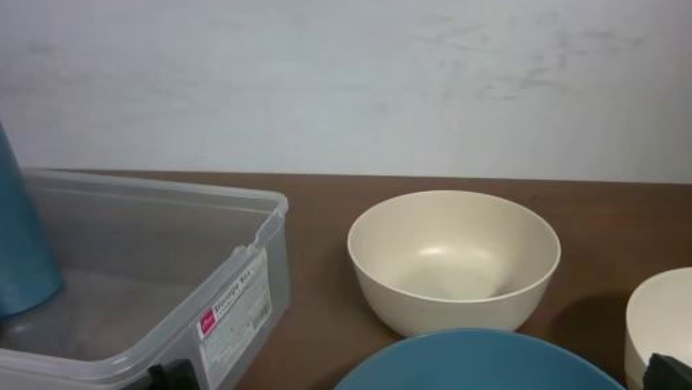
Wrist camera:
When the blue cup and the label are compared, the object closer to the robot's fingertips is the label.
The side of the image the blue cup must move toward to reach the container at pixel (169, 248) is the right.
